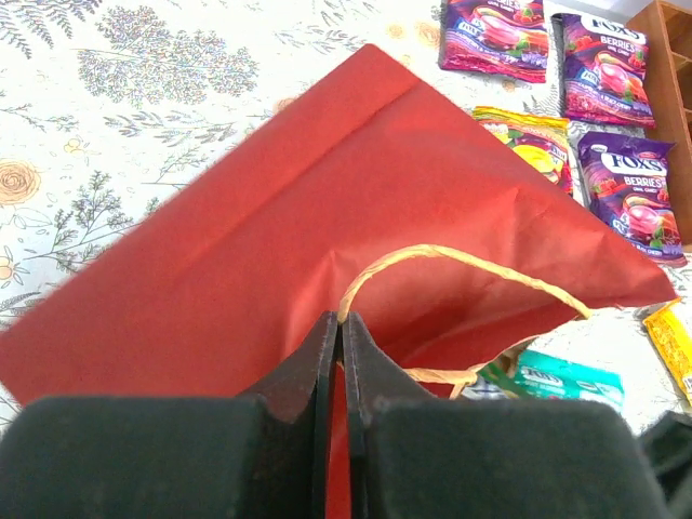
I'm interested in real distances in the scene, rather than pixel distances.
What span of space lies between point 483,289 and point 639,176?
42.5 cm

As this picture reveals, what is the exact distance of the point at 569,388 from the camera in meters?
0.399

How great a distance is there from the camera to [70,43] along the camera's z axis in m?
0.357

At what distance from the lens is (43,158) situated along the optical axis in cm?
32.9

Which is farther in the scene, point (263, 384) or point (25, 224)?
point (25, 224)

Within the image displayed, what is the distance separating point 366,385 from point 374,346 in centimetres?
2.5

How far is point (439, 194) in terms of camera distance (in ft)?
0.757

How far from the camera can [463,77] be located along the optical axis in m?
0.489

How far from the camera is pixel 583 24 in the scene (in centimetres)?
53.6

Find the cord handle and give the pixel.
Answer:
(468,260)

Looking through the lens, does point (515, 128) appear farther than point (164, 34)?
Yes

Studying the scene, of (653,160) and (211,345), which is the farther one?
(653,160)

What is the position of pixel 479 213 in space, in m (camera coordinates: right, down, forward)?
(0.069, -0.028, 0.223)

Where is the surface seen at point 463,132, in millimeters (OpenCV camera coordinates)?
(71, -83, 260)

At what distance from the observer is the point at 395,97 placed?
276 mm

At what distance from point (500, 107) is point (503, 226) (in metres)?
0.336

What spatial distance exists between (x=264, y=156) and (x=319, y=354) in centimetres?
18.4

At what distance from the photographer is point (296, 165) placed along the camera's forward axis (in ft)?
0.827
